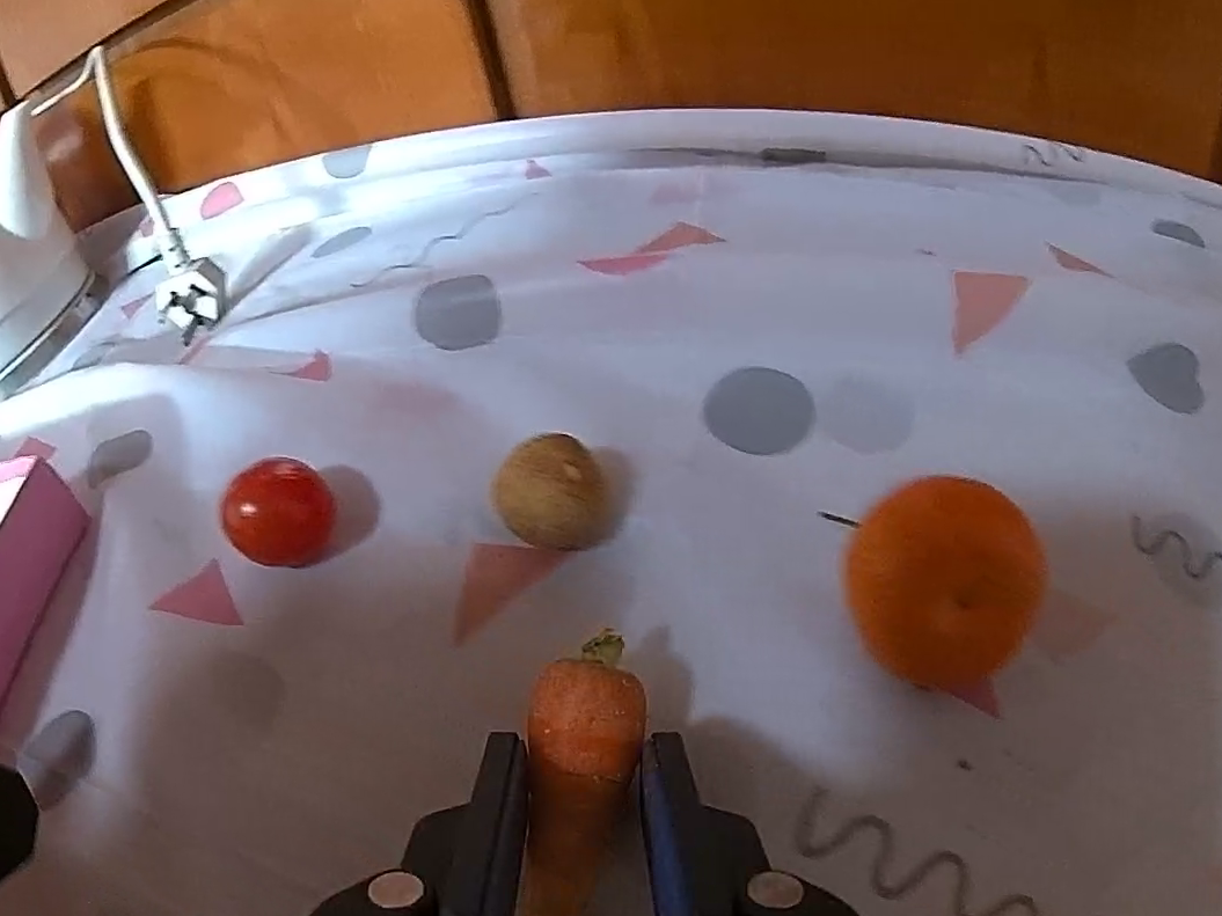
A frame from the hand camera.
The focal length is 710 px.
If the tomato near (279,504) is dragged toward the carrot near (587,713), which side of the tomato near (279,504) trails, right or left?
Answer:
Left
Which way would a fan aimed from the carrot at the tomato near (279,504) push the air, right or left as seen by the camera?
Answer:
Left
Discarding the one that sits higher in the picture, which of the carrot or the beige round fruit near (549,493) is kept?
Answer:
The carrot
